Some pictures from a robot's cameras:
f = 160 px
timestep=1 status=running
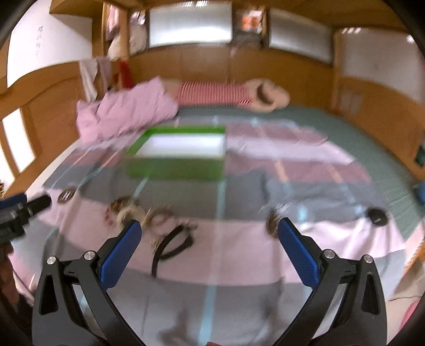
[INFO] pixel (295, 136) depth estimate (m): 0.665
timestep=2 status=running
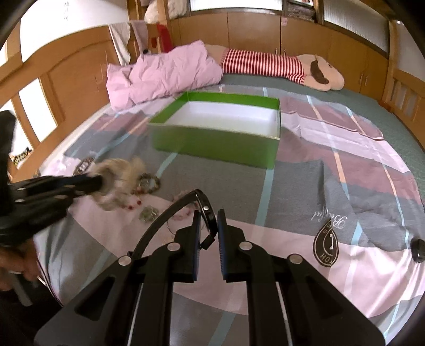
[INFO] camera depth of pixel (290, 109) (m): 0.486
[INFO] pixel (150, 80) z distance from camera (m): 0.586
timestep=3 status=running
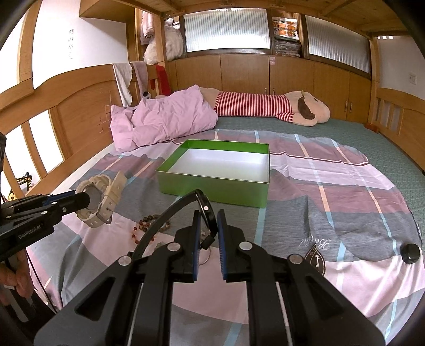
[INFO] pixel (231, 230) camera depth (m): 0.092
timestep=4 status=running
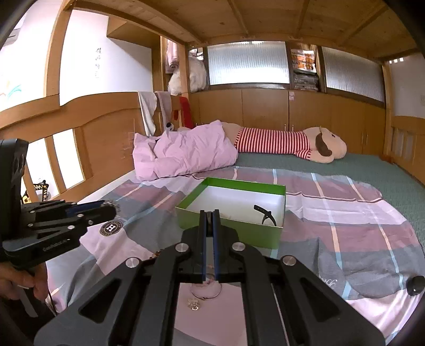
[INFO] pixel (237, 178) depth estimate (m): 0.726
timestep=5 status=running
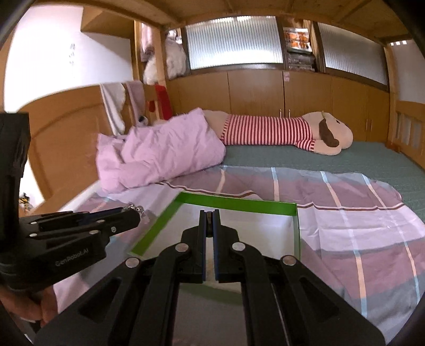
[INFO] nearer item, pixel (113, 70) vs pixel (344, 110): pixel (344, 110)
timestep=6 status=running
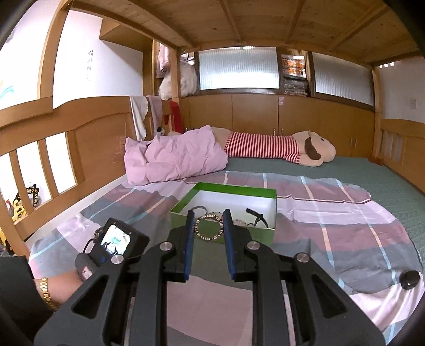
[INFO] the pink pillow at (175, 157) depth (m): 0.792
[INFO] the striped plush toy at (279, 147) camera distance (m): 1.037
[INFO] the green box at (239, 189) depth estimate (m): 0.544
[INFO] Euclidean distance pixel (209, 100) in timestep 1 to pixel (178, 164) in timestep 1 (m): 0.814
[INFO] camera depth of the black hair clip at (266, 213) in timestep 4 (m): 0.353
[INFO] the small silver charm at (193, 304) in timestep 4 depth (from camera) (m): 0.226
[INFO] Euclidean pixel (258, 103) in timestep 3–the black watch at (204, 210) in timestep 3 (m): 1.048
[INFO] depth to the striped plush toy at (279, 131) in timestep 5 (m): 0.832
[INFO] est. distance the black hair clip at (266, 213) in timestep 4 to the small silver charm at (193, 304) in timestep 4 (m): 0.250
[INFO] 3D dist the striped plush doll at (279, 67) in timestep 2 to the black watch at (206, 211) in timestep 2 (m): 1.021
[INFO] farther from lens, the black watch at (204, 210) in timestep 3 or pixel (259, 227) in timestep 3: pixel (259, 227) in timestep 3
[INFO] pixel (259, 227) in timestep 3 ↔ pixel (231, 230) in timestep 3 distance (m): 0.254
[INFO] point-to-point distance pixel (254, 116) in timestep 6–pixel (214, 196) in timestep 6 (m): 0.926
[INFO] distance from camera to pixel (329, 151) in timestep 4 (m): 0.819
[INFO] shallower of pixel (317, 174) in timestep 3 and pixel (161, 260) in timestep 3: pixel (161, 260) in timestep 3
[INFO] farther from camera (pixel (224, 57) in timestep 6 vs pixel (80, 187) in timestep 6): pixel (224, 57) in timestep 6
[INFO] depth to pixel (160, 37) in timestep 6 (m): 0.879
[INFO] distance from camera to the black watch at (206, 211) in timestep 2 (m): 0.110
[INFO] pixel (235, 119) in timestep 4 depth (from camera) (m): 1.300
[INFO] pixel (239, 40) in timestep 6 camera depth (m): 0.969
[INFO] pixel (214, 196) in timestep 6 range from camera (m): 0.577
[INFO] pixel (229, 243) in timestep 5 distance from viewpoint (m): 0.086
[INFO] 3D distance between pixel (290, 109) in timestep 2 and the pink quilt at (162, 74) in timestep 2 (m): 0.530
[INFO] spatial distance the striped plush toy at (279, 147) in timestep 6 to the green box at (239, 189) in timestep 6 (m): 0.661
